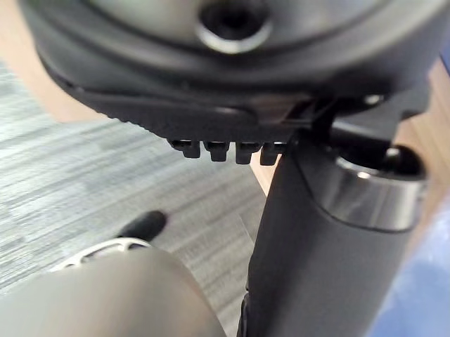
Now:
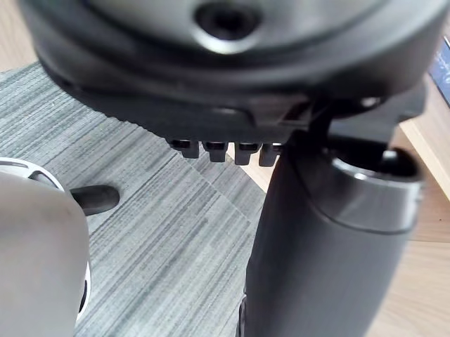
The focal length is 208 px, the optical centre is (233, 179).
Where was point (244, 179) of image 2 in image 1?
hidden
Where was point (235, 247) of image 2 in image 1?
hidden
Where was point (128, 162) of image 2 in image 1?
[193, 208]
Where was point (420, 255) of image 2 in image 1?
out of view
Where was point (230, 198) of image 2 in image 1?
hidden
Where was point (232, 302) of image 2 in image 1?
out of view
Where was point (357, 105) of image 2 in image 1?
on the gripper
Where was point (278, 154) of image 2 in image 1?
on the gripper
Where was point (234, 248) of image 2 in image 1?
hidden
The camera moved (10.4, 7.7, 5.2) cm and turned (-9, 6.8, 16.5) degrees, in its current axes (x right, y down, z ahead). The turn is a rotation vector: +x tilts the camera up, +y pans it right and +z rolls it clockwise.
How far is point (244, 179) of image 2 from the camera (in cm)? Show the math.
Same point in image 1: hidden, so can't triangulate
Estimated depth ~ 69.3 cm
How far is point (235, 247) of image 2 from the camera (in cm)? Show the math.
Same point in image 1: hidden, so can't triangulate
Estimated depth ~ 64.9 cm
